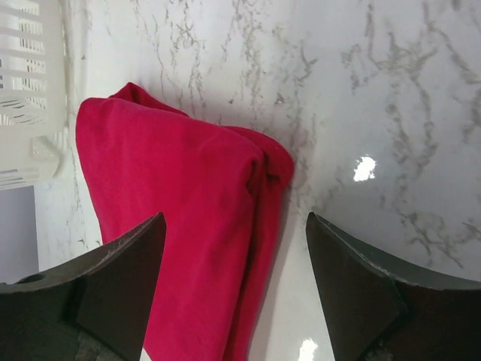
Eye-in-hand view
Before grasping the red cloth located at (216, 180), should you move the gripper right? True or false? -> False.
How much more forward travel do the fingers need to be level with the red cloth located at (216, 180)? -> 0.8 in.
